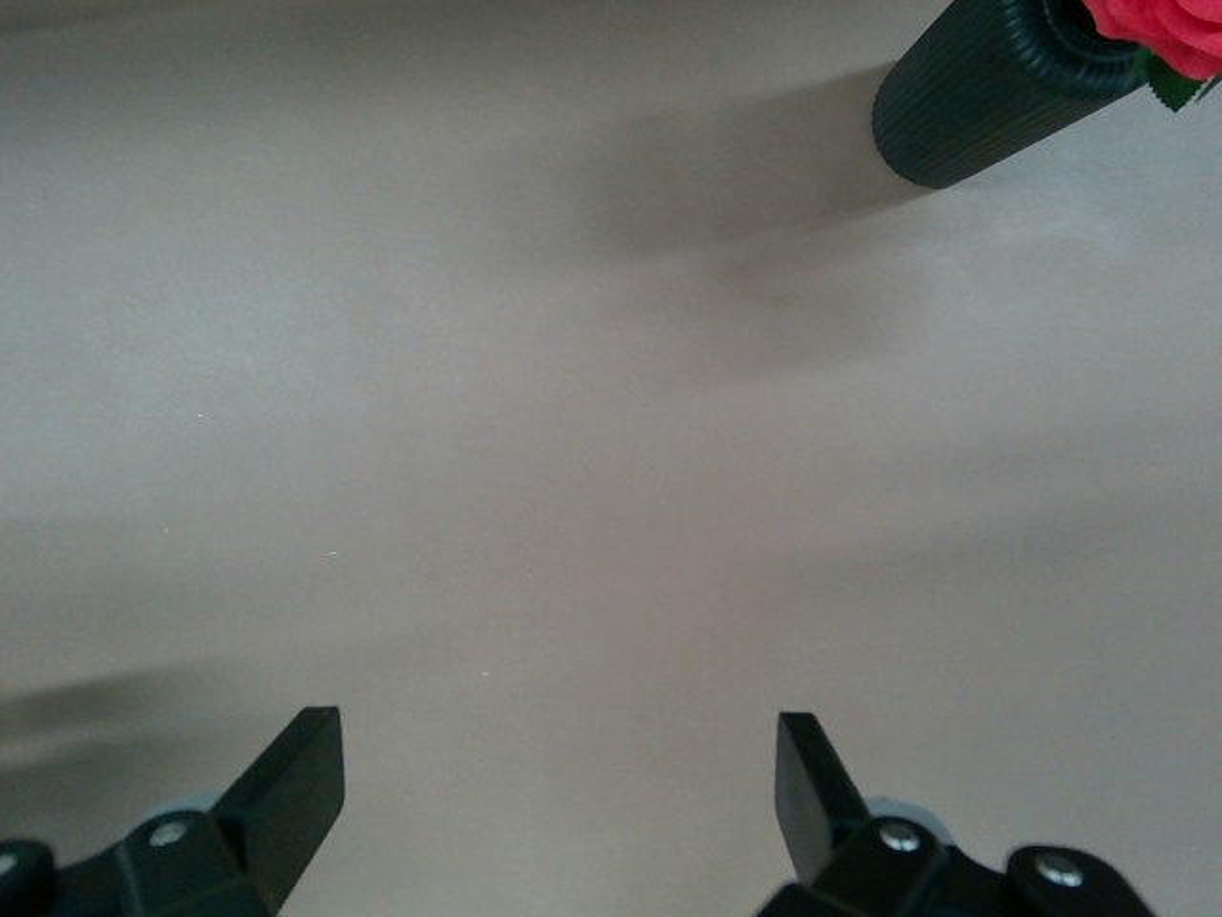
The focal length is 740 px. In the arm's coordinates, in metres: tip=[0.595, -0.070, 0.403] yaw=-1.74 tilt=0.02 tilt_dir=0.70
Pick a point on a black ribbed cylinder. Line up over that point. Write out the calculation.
Black ribbed cylinder: pixel (1003, 71)
Where the gripper would land: (603, 484)
Gap right in the image: about 0.209 m
Gap up in the image: about 0.232 m
Image right, in the arm's axes = (cos(yaw), sin(yaw)) = (cos(-1.74), sin(-1.74)) = (-0.168, -0.986)
Image up, in the arm's axes = (-sin(yaw), cos(yaw)) = (0.986, -0.168)
Move = gap right * image right + gap up * image up = 0.209 * (-0.168, -0.986) + 0.232 * (0.986, -0.168) = (0.194, -0.245) m
New position = tip + move = (0.595, -0.070) + (0.194, -0.245) = (0.789, -0.315) m
Distance to move = sqrt(0.194^2 + (-0.245)^2) = 0.313 m
Lined up before the move (within 0.02 m)? 0.313 >= 0.02, so no
